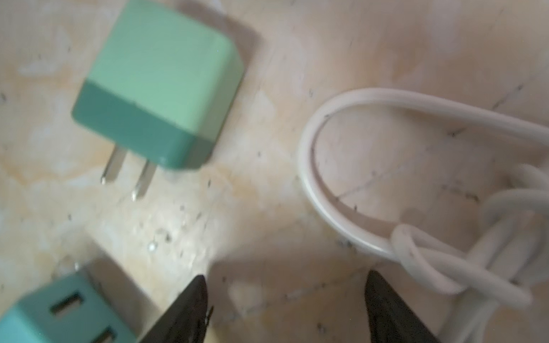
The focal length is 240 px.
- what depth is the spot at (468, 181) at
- 9.6 centimeters
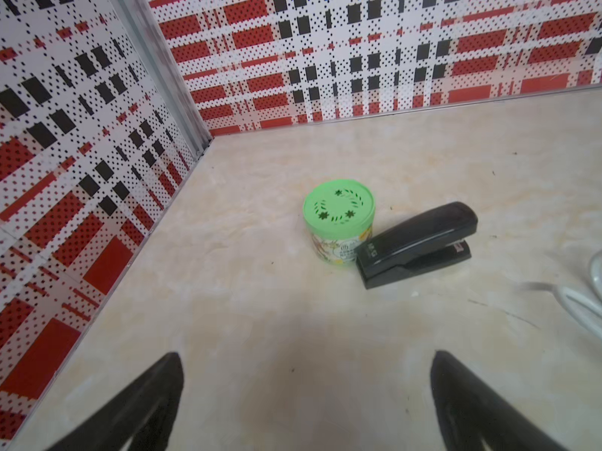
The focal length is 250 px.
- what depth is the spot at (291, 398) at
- 19.1 centimeters
